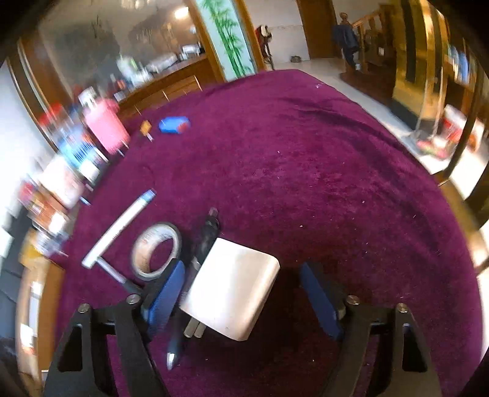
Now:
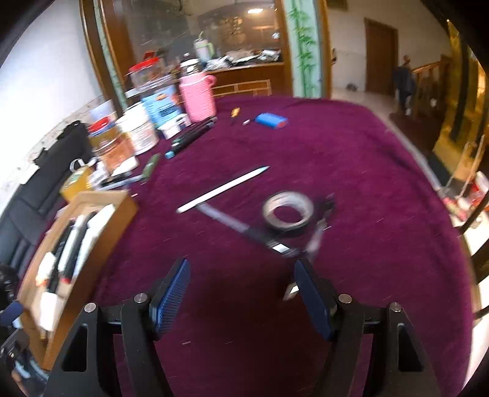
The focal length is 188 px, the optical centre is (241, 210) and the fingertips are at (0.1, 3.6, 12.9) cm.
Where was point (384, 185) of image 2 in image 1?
[309, 165]
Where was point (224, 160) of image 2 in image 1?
[123, 192]
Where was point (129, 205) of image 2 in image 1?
[54, 270]
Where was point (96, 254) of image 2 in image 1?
[44, 322]
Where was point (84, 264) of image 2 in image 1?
[38, 333]
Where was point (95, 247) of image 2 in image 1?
[40, 316]
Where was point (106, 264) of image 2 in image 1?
[53, 329]
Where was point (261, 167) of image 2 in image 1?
[148, 193]
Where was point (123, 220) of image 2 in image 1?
[54, 286]
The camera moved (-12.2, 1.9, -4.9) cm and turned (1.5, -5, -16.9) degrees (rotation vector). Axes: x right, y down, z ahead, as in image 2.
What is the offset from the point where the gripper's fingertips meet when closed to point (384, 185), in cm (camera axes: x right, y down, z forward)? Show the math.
Same point in image 1: (309, 165)
Lens distortion: too large to triangulate
Estimated depth ≈ 22.5 cm
Right of the camera ≈ 21.8 cm
Down from the camera ≈ -3.8 cm
From the fingertips = (right, down, depth) - fingertips = (21.8, -3.8, 22.5) - (0.1, 3.6, 12.9) = (21.7, -7.4, 9.6) cm
Would the fingertips close on that exact spot? no
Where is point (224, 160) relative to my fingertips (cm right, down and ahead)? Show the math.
Same point in image 1: (123, 192)
Lens distortion: too large to triangulate
Estimated depth ≈ 32.1 cm
Right of the camera ≈ -3.0 cm
Down from the camera ≈ -8.9 cm
From the fingertips = (right, down, depth) - fingertips = (-3.0, -8.9, 32.1) - (0.1, 3.6, 12.9) = (-3.1, -12.5, 19.2) cm
Would the fingertips close on that exact spot? no
